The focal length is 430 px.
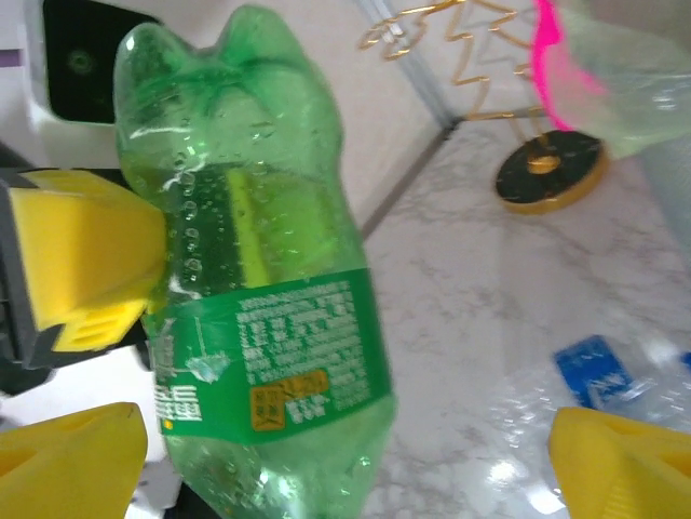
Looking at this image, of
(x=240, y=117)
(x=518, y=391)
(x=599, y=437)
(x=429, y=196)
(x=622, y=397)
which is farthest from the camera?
(x=429, y=196)

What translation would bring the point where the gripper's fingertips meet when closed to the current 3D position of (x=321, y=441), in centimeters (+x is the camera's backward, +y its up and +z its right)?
(0.5, -0.1, -0.6)

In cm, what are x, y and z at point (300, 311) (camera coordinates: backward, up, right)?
(-8.8, -1.0, -0.9)

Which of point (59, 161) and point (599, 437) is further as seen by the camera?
point (59, 161)

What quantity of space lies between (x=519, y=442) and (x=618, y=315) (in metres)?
0.164

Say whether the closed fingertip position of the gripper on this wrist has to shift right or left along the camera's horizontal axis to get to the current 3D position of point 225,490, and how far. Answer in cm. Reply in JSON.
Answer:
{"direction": "left", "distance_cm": 2.7}

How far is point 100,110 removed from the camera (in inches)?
6.18

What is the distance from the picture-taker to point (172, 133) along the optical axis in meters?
0.098

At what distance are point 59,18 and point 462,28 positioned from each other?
69.6 cm

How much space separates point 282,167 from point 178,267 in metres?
0.033

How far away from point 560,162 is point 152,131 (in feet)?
1.997

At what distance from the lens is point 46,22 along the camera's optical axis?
0.141 m

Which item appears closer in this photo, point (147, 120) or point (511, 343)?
point (147, 120)

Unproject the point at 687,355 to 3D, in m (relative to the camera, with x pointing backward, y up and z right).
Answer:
(-0.341, -0.075, 0.277)

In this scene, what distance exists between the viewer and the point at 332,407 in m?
0.089

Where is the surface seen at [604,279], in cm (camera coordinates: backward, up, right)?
(-46.5, -1.8, 28.6)

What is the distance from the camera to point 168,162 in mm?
103

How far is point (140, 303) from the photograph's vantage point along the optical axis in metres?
0.105

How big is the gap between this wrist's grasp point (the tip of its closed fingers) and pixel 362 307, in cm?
2.7

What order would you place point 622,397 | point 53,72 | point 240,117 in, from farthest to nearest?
point 622,397, point 53,72, point 240,117

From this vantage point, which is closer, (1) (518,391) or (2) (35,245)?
(2) (35,245)

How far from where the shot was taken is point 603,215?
0.517m

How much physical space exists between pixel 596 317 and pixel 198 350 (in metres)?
0.465

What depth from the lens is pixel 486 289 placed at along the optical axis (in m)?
0.563

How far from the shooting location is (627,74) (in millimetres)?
217

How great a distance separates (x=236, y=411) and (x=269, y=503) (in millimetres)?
22

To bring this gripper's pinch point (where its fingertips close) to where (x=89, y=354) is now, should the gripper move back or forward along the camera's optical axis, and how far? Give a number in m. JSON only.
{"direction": "forward", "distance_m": 0.037}
